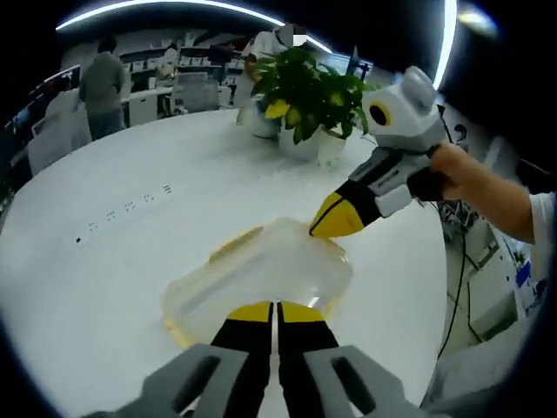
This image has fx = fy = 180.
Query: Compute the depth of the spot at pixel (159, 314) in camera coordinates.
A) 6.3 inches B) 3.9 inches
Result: A
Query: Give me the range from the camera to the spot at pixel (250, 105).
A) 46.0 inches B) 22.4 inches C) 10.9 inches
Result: B
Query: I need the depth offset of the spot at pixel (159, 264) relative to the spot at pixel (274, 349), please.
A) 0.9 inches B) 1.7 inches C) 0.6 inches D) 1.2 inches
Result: B
